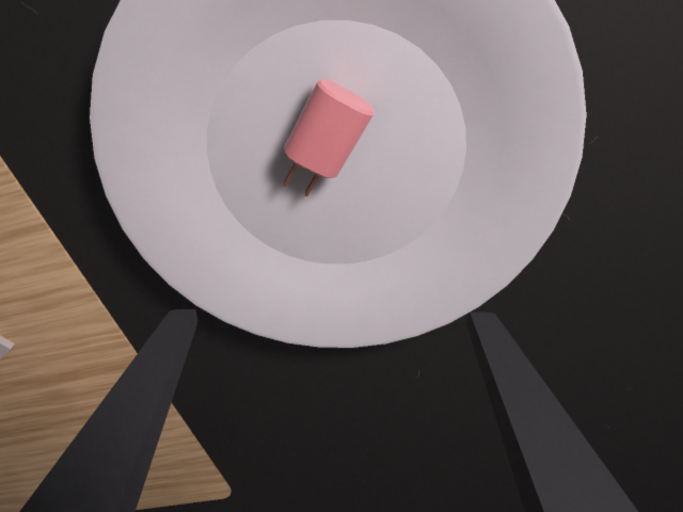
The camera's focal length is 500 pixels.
From the camera, how far is the plug located at (327, 130)?
=> 237 mm
How far off is the plate located at (402, 193) from whoever took this picture?
=> 280 mm
Give the depth of the surface at (602, 322) relative to the camera.
=> 340 mm
